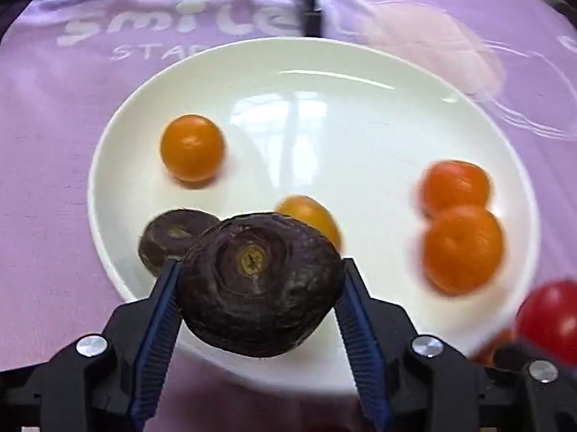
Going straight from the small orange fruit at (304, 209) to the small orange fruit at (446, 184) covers 0.083m.
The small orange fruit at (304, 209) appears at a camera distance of 0.183m.
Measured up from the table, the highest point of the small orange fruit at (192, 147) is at 0.035m.
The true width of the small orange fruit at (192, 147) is 0.036m.
